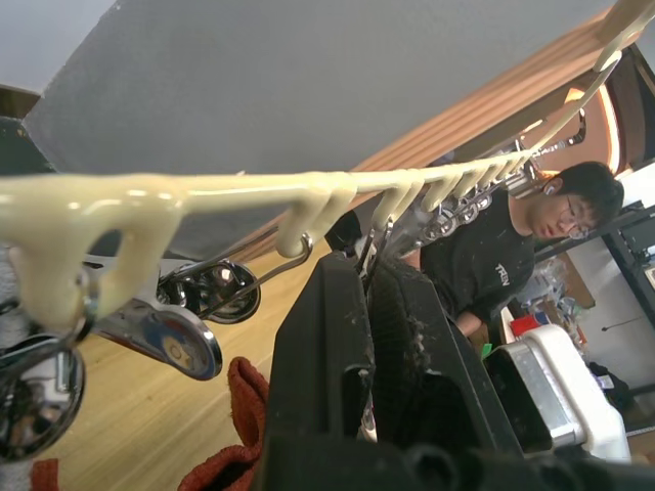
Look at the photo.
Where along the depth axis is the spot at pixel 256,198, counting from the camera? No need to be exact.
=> 69 mm
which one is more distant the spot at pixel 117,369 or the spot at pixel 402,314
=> the spot at pixel 117,369
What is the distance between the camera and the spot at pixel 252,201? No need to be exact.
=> 70 mm
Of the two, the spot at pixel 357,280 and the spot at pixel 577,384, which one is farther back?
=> the spot at pixel 577,384
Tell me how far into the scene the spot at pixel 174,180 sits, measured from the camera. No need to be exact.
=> 67 mm
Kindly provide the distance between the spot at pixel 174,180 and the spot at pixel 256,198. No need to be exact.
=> 14 mm
